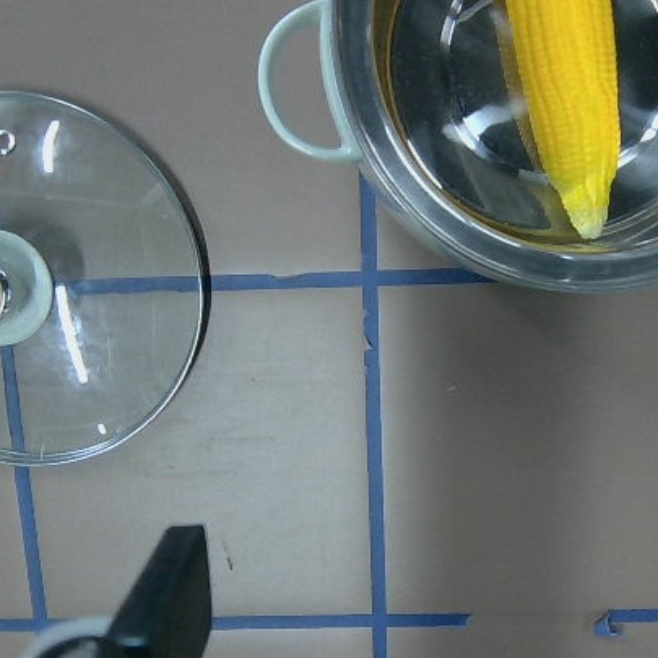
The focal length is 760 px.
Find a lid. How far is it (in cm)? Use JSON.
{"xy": [26, 275], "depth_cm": 45.6}
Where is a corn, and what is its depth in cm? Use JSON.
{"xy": [564, 86], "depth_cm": 37.1}
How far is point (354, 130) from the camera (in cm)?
33.8
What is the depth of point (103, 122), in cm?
46.9
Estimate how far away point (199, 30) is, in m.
0.459
